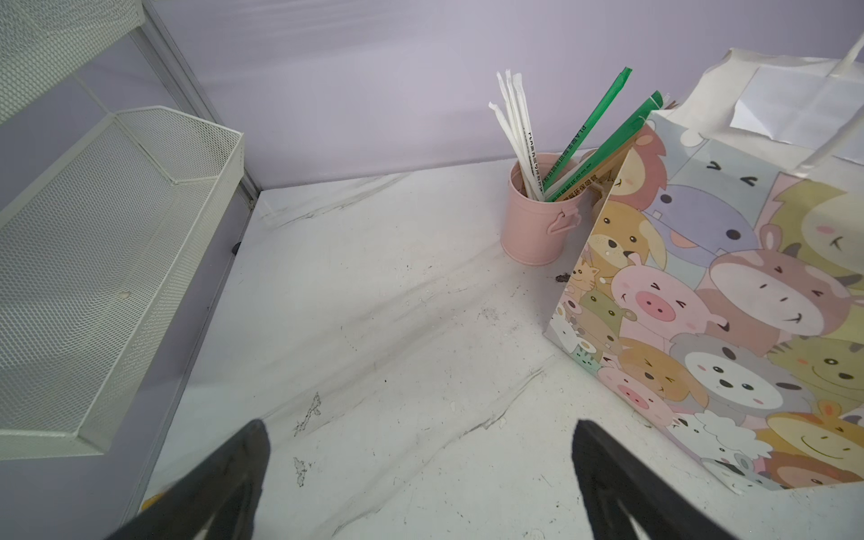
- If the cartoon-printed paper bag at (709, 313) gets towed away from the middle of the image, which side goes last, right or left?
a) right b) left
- b) left
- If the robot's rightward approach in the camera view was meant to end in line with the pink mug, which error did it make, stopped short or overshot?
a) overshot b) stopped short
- b) stopped short
